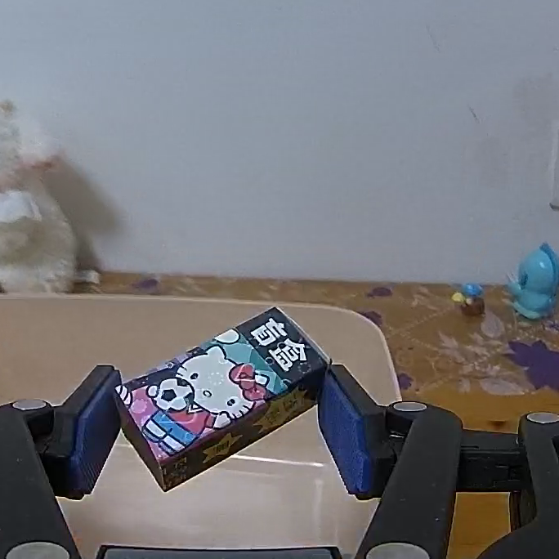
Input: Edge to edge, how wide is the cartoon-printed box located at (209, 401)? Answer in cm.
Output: about 2.5 centimetres
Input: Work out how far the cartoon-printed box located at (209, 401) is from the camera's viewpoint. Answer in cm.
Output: about 12.9 centimetres
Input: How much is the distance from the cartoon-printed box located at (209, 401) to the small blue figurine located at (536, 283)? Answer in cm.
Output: about 49.0 centimetres
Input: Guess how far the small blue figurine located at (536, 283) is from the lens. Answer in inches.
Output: about 20.4 inches
